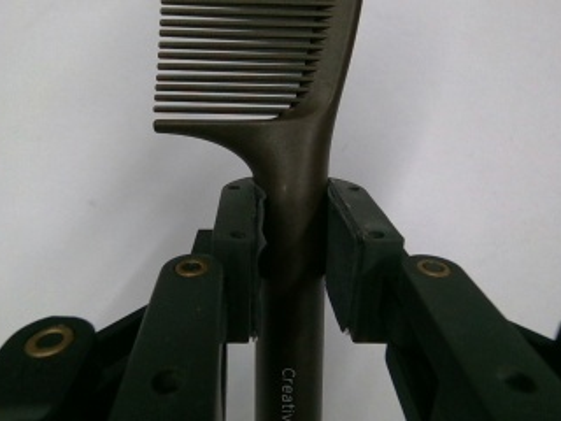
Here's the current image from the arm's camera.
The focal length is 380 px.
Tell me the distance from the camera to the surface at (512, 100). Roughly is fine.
0.18 m.
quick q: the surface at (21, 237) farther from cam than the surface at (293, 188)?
Yes.
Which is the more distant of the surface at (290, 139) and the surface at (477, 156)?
The surface at (477, 156).
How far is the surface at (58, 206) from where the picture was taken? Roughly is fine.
0.15 m.
